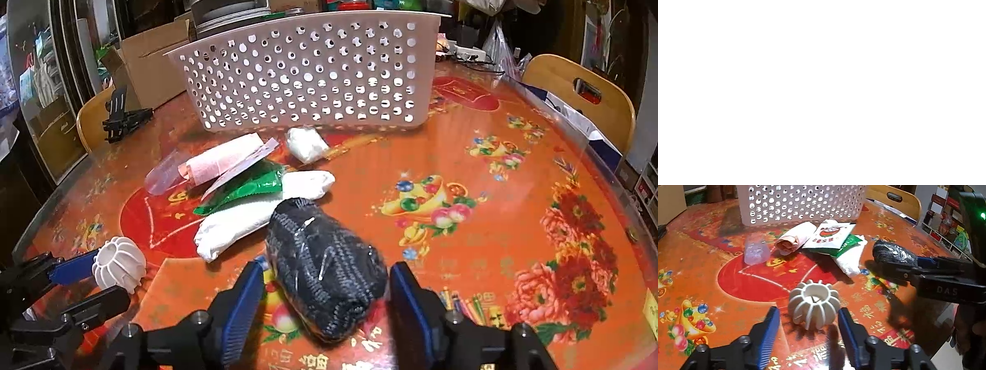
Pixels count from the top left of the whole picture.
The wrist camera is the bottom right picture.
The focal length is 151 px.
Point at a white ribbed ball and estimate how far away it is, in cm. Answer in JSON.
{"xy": [814, 307], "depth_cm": 10.5}
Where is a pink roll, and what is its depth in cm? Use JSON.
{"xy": [794, 237], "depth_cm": 18.7}
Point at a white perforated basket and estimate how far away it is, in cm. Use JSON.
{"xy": [799, 193], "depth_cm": 23.6}
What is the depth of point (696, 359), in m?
0.053
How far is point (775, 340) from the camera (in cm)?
11.4
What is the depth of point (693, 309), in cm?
12.0
